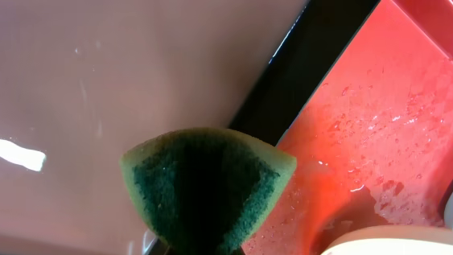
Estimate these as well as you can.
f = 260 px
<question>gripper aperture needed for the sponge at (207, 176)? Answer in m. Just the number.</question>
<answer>0.040</answer>
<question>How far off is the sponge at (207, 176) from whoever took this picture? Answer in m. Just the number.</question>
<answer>0.075</answer>
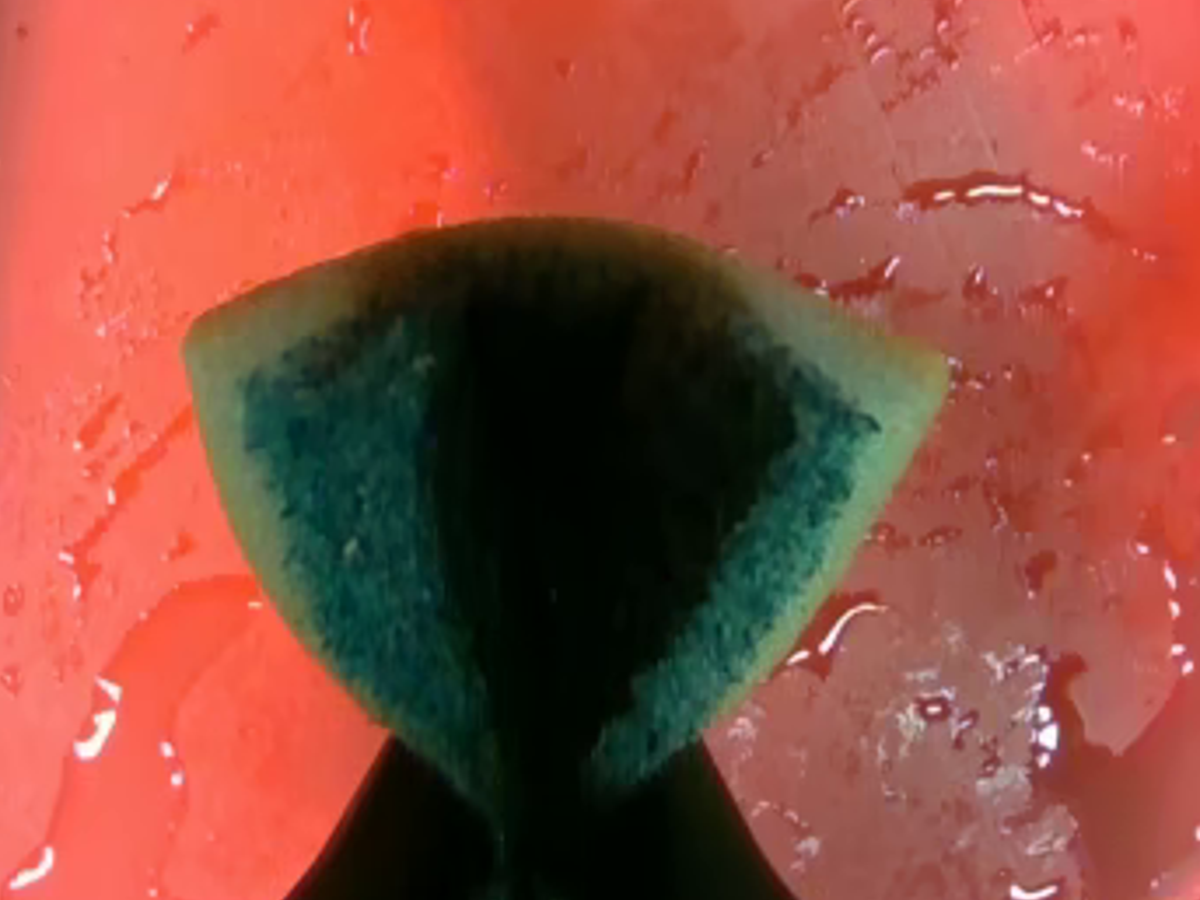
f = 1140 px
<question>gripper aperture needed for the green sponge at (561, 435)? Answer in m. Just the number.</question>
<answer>0.040</answer>
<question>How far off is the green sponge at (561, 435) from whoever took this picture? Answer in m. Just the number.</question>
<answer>0.079</answer>
